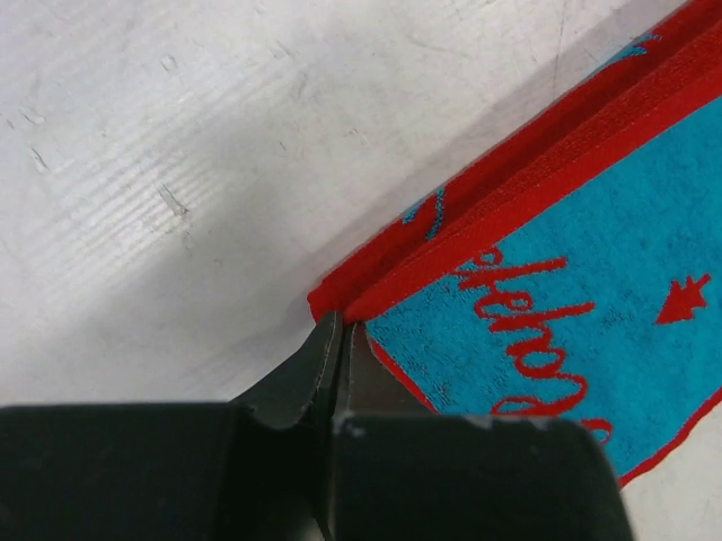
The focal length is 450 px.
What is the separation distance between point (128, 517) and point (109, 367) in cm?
15.2

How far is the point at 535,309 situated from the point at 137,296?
0.535ft

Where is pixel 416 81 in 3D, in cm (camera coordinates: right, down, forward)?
(2.2, -7.2, 16.4)

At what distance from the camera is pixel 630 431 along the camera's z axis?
230 mm

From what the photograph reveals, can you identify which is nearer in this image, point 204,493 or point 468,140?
point 204,493

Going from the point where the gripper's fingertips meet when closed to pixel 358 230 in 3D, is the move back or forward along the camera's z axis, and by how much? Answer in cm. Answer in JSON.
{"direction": "forward", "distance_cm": 2.2}

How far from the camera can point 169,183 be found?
15.1cm

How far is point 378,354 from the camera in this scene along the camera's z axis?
0.183m

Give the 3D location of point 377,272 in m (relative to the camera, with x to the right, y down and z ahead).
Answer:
(0.007, -0.001, 0.167)

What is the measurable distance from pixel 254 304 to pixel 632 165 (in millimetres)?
171

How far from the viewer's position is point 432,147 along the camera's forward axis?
17.1 centimetres

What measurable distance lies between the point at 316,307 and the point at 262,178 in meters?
0.051

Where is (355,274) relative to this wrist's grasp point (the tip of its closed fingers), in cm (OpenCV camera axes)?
(0.4, -1.8, 1.9)

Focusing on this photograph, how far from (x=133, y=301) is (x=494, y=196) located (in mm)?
137

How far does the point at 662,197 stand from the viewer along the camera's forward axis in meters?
0.200

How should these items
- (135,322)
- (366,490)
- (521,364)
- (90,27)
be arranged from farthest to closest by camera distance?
1. (521,364)
2. (135,322)
3. (90,27)
4. (366,490)

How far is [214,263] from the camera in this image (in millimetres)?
161

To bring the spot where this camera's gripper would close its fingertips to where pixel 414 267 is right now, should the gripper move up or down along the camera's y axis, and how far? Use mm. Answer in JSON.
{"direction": "up", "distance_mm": 20}

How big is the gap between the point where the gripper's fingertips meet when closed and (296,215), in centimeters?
4.6

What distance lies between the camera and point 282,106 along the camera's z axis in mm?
154

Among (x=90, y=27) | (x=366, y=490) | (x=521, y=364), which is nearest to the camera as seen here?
(x=366, y=490)

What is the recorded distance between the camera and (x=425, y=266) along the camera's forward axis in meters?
0.167

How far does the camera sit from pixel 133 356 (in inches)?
6.33

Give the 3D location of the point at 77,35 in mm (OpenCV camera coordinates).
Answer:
(-87, -74, 135)

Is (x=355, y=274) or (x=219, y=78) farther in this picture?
(x=355, y=274)

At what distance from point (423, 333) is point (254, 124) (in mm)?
105

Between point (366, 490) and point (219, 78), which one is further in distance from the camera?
point (219, 78)
